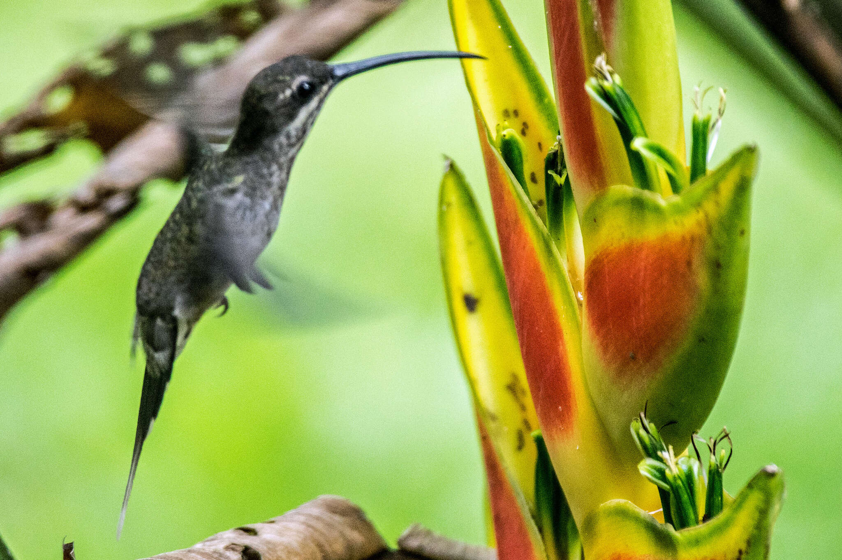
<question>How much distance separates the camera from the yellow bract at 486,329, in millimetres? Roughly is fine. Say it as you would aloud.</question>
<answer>Two hundred twenty-nine millimetres.</answer>
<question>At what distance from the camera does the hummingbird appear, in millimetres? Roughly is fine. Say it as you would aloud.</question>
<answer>Two hundred twenty-six millimetres.</answer>
